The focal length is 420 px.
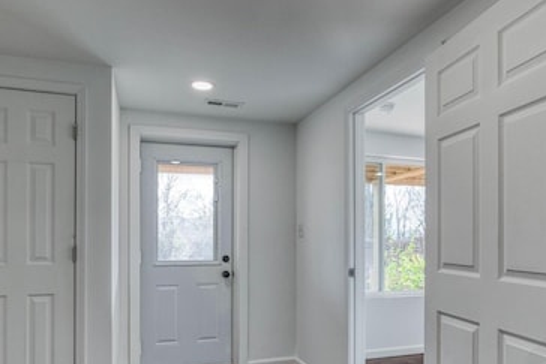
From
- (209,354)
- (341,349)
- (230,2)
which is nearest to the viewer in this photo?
(230,2)

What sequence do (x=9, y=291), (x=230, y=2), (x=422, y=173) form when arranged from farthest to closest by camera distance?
(x=422, y=173)
(x=9, y=291)
(x=230, y=2)

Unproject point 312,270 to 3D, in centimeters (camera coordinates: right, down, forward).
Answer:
(34, 75, 344)

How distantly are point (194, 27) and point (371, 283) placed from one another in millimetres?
2990

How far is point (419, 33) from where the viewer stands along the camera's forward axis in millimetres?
2231

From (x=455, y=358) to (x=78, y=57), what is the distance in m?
2.59

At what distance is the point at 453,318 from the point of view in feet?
5.48

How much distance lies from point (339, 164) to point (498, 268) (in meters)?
1.70

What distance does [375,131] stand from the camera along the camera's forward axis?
4.30 m

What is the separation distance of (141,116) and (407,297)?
3.07m

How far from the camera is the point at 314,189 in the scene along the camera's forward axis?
349 cm

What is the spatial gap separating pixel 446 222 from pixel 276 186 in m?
2.22

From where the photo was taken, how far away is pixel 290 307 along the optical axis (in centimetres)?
376

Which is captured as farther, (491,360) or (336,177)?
(336,177)

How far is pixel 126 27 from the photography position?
7.39 ft

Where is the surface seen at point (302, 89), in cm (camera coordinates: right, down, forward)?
(21, -64, 307)

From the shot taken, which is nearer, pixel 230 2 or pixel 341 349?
pixel 230 2

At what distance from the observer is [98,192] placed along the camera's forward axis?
2631 mm

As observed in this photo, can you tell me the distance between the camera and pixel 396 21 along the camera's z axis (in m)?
2.13

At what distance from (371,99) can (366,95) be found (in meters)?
0.06

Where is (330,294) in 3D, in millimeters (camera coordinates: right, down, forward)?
(443, 862, 3089)

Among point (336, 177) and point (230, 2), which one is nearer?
point (230, 2)

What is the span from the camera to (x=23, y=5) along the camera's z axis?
6.77ft
